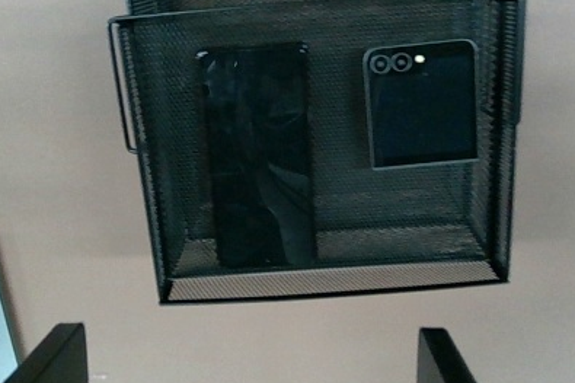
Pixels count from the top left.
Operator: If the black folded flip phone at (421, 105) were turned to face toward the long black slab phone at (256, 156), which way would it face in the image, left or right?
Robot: Left
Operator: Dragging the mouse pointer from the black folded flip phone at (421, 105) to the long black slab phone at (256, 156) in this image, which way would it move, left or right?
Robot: Left
